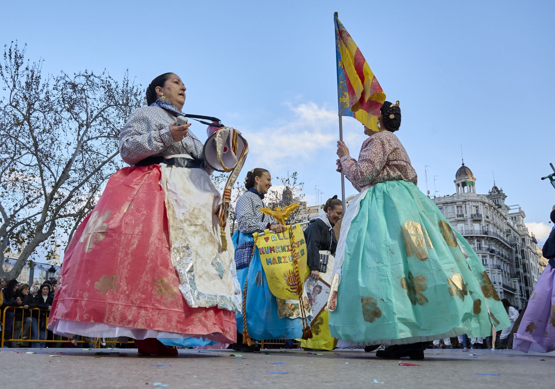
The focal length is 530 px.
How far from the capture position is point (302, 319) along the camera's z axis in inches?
215

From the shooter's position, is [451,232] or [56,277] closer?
[451,232]

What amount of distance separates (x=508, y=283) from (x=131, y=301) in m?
78.9

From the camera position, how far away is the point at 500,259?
232ft

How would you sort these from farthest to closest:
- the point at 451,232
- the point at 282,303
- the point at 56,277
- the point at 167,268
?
the point at 56,277 → the point at 282,303 → the point at 451,232 → the point at 167,268

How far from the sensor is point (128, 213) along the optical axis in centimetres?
350

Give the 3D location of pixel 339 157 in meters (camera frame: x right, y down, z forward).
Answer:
(0.56, -0.33, 4.78)

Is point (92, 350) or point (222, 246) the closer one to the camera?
point (222, 246)

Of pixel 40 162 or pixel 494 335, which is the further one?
pixel 40 162

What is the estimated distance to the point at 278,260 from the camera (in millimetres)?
5512

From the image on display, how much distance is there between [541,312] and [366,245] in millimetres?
3004

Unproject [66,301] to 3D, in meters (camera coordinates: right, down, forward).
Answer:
(-1.30, 0.66, 3.29)

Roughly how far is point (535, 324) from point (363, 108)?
310 centimetres

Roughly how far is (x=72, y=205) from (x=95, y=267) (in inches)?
639

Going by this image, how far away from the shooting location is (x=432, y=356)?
4746 mm

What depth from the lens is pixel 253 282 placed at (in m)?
5.65

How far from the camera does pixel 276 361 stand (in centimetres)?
334

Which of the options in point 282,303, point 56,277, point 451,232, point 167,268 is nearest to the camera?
point 167,268

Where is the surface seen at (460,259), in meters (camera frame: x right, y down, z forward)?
(1.36, 0.48, 3.96)

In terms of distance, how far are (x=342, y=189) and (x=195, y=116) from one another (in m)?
1.77

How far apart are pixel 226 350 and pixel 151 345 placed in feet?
9.76

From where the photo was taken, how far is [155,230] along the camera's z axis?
3.52 metres

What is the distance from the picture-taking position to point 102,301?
3221 mm
